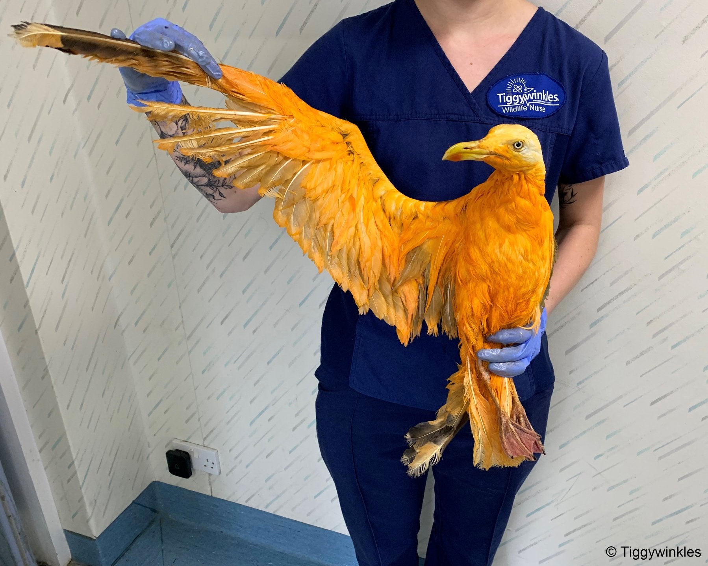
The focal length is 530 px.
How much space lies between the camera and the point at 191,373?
157cm

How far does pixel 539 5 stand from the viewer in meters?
0.98

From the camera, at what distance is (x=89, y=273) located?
138cm

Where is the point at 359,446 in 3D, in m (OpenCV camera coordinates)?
(0.01, 0.32, 1.04)

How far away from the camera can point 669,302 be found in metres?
1.07

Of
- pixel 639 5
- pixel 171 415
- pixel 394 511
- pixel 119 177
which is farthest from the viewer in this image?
pixel 171 415

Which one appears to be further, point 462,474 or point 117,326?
point 117,326

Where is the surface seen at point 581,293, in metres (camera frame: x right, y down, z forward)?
(0.48, 0.02, 1.13)

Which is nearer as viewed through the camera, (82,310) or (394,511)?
(394,511)

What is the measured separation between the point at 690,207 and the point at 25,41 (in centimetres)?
109

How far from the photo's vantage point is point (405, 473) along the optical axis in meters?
1.06

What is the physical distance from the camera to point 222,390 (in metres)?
1.55

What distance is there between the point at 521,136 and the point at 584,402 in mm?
806

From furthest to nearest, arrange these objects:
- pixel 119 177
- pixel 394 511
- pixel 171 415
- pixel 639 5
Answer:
pixel 171 415 > pixel 119 177 > pixel 394 511 > pixel 639 5

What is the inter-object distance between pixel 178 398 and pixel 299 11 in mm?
1134

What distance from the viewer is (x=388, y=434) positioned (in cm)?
102

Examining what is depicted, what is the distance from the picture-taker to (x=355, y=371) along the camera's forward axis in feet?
3.21

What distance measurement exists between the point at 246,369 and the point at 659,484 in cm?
107

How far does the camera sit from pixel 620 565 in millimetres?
1321

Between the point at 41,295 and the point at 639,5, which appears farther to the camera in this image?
the point at 41,295

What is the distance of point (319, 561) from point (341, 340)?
0.97 meters

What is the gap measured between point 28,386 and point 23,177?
1.70 feet

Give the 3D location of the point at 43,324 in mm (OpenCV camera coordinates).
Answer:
(-744, 99, 1268)
